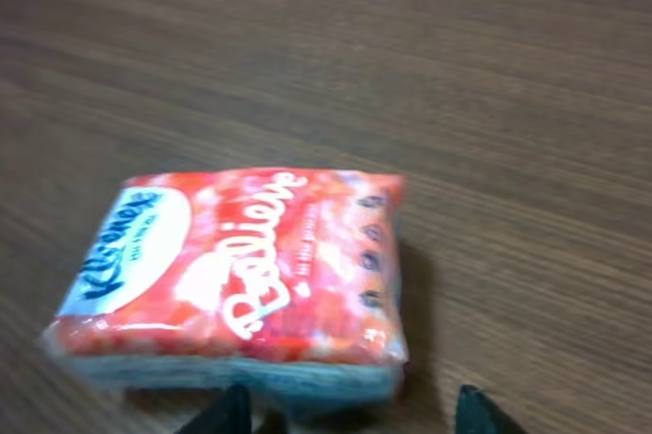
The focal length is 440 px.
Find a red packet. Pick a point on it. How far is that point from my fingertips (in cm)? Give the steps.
Where the fingertips would meet: pixel (352, 405), depth ≈ 9.5 cm
Red packet: pixel (236, 287), depth ≈ 8.5 cm
Ahead = object depth − fingertip depth = 8.5 − 9.5 = -1.0 cm
Right of the fingertips ≈ -2.2 cm
Down from the fingertips ≈ -2.6 cm
Total distance = √(ahead² + right² + down²) = √((-1.0)² + (-2.2)² + (-2.6)²) = 3.5 cm
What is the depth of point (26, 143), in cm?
17.6
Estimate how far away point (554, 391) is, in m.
0.104
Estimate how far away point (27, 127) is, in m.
0.182
